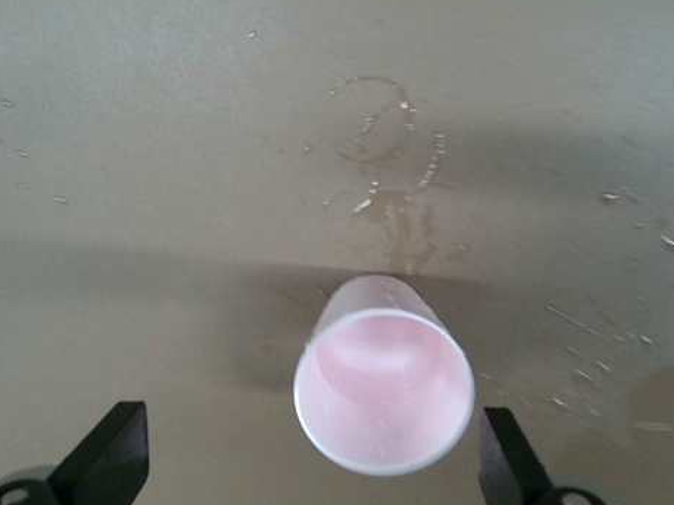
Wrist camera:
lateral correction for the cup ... Right
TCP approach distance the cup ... 15.0 cm
